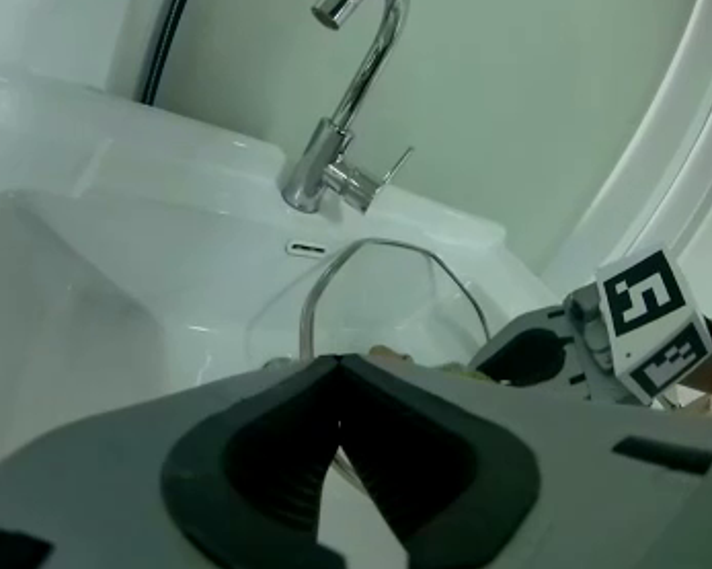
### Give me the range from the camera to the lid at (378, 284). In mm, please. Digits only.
430

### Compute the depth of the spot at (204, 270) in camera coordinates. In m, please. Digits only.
0.301

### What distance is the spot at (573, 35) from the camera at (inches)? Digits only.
21.7

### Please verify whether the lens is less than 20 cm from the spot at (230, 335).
Nope.

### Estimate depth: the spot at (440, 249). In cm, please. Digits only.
54.9

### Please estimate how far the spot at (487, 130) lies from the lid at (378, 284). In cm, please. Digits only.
50.8

